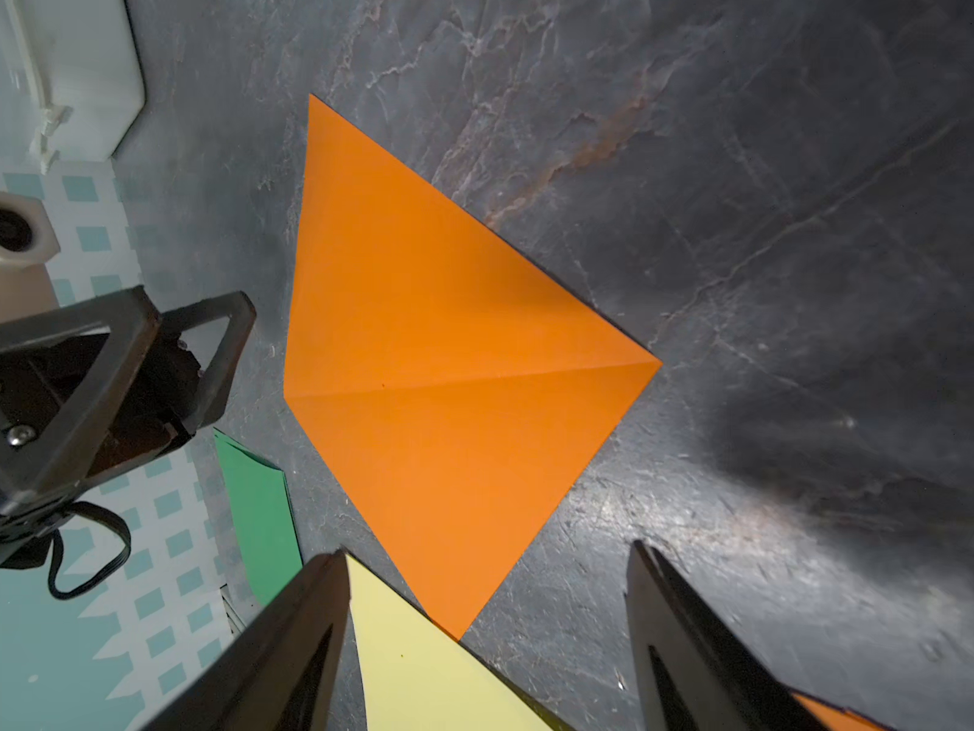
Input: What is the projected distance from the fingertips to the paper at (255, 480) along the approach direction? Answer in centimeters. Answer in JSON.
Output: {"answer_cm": 23.1}
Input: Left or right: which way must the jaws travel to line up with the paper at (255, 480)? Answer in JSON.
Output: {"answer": "left"}
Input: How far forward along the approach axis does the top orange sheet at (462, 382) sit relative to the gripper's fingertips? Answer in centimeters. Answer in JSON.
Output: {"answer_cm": 8.1}
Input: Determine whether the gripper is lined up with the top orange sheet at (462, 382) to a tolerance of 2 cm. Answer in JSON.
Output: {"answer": true}
